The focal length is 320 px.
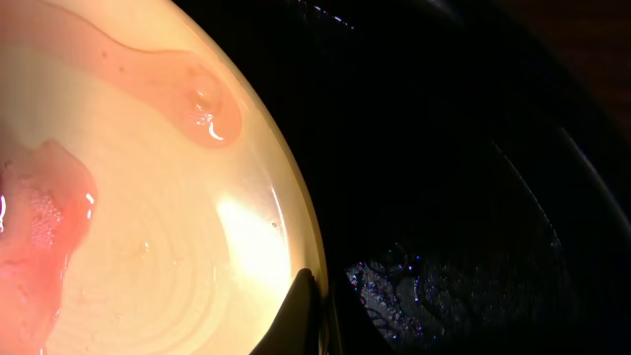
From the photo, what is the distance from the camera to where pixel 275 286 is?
0.330ft

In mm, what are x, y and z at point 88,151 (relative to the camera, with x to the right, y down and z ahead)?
(-69, -8, 98)

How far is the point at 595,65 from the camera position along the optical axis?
3.17 inches

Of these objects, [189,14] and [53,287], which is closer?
[189,14]

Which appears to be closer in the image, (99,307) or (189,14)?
(189,14)

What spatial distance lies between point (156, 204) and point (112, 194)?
1.5 cm

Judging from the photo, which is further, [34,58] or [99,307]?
[99,307]

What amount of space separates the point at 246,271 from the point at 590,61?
0.361 feet

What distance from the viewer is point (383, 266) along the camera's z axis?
10.5 cm

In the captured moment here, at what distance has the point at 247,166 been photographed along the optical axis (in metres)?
0.091

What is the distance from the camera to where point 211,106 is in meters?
0.089

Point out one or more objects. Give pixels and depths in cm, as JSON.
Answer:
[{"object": "separate pink droplet", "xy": [213, 112], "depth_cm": 8.9}]

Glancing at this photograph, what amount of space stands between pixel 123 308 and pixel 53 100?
72mm

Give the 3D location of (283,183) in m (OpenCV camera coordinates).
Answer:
(-0.008, 0.002, 0.091)

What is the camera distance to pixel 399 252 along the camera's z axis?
0.336ft

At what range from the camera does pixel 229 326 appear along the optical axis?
10.7cm

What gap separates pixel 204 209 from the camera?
97 mm
